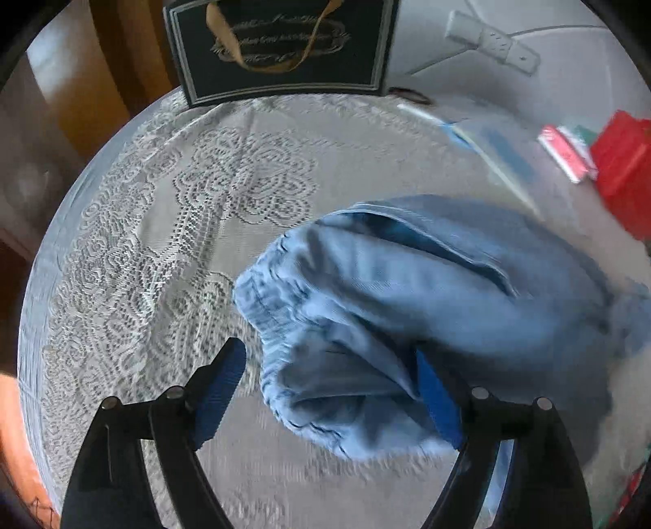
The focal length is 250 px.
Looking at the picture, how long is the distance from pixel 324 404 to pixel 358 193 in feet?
0.555

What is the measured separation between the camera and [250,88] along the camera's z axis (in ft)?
0.830

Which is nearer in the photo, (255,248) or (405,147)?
(255,248)

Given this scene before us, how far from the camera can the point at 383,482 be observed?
122mm

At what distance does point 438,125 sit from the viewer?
262 mm

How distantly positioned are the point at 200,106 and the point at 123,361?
0.334 metres

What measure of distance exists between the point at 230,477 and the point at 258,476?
0.066 ft

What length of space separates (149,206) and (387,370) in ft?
0.828

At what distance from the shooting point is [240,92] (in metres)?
0.257

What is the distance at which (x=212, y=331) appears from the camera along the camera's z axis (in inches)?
6.26

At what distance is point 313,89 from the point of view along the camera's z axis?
0.877 ft

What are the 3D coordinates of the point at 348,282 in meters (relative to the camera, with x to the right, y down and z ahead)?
(0.011, 0.003, 0.120)

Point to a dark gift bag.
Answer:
(281, 45)

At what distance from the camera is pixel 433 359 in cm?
9.6

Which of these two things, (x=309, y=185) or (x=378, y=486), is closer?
(x=378, y=486)

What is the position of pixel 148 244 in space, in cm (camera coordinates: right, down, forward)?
(-15.9, -2.9, 18.3)

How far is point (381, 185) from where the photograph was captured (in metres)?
0.214

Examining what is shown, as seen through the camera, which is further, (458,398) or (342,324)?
(342,324)
